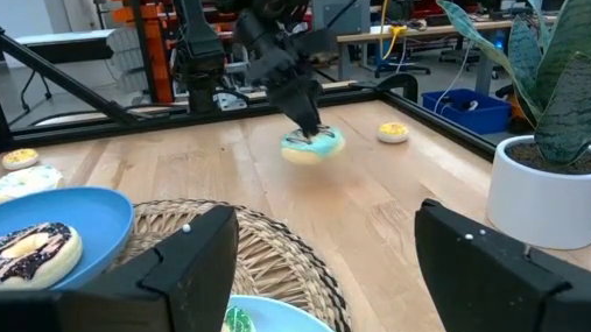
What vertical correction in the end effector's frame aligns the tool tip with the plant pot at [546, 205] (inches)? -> down by 4.1 inches
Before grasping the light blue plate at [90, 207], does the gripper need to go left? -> yes
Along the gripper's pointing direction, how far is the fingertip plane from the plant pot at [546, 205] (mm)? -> approximately 195 millimetres
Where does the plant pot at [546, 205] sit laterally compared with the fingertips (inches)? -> right by 8.3 inches
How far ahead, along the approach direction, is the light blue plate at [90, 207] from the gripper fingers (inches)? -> approximately 10.4 inches
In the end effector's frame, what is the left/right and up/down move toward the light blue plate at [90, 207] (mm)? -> left by 230 millimetres, then down by 145 millimetres
